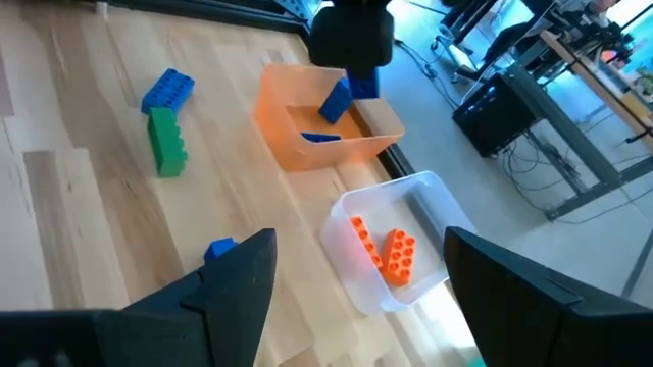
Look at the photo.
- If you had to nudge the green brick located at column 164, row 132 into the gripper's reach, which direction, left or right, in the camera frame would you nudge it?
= right
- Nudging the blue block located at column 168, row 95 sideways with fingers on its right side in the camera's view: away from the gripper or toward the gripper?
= away from the gripper
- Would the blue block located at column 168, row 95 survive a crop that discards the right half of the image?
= yes
